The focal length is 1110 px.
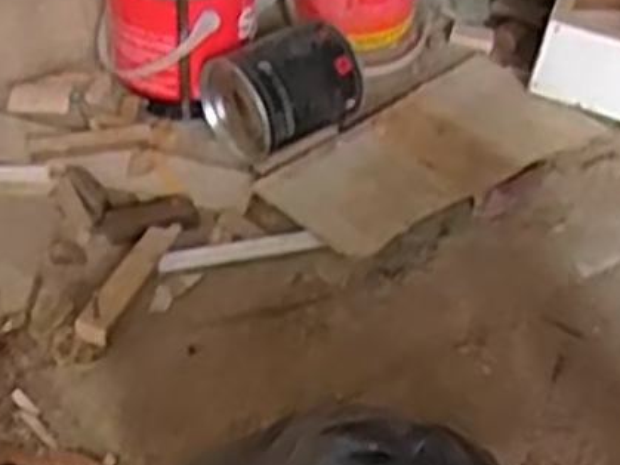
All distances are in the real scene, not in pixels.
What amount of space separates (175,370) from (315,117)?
307mm

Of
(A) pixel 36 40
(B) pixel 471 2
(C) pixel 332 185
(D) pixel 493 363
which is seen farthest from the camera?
(B) pixel 471 2

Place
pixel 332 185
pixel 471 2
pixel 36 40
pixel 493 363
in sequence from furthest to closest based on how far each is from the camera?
pixel 471 2 > pixel 36 40 > pixel 332 185 > pixel 493 363

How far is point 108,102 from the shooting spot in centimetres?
114.0

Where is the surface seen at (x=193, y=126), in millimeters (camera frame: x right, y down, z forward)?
(-119, -108, 1127)

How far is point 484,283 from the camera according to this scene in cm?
99.9

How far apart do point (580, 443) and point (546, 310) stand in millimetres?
136

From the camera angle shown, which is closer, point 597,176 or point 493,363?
point 493,363

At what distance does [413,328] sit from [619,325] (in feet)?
0.601

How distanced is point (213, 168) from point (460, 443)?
46.7cm

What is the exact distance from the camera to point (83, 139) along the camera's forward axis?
3.571ft

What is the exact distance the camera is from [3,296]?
99.2 cm

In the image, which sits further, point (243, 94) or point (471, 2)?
point (471, 2)

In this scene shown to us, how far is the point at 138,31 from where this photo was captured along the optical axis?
1078mm

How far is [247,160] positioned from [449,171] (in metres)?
0.198

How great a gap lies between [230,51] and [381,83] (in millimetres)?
195

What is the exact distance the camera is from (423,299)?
0.985 m

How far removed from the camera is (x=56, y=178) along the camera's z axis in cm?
105.5

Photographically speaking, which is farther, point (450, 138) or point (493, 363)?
point (450, 138)

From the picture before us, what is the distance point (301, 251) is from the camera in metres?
1.021

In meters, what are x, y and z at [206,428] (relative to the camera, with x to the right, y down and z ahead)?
(-0.082, 0.156, 0.878)

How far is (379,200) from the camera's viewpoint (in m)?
1.044

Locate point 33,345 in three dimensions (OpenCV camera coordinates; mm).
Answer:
(-238, 97, 949)
